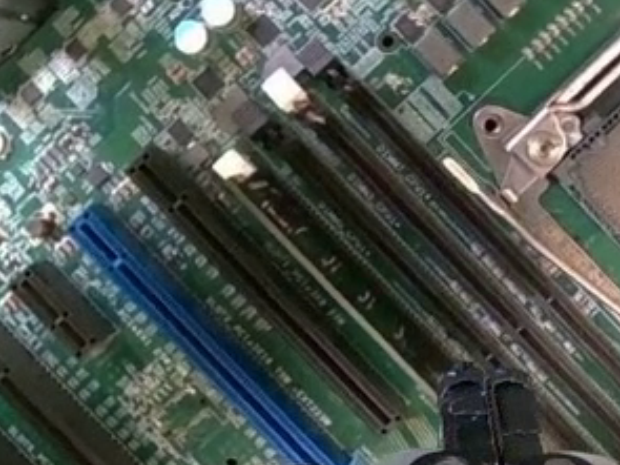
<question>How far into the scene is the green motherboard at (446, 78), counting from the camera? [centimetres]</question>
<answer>19.8 cm</answer>
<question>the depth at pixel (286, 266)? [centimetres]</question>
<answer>21.0 cm</answer>
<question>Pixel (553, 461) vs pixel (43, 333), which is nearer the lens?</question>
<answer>Pixel (553, 461)</answer>
